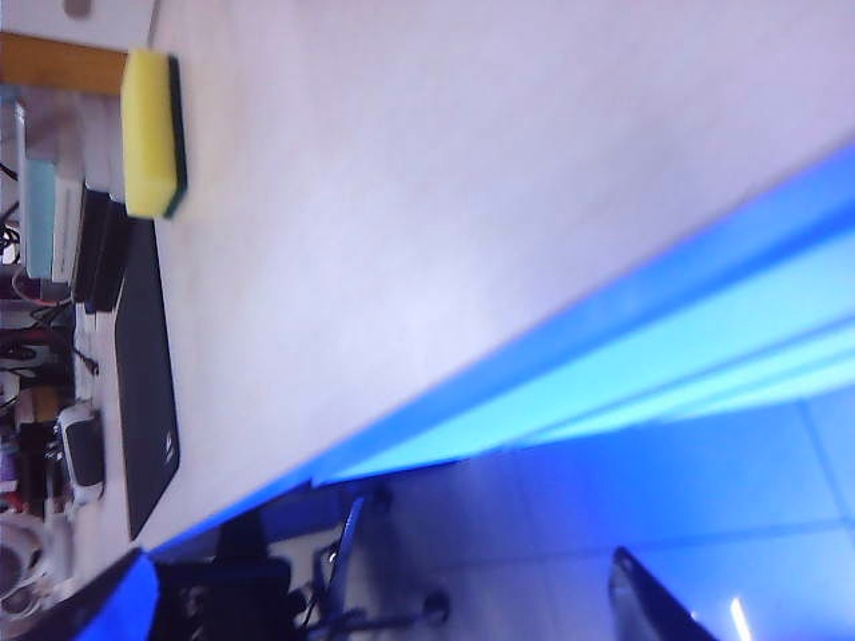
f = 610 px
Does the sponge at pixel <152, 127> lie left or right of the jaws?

left

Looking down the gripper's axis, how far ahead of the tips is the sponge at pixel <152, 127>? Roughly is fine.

~15 inches

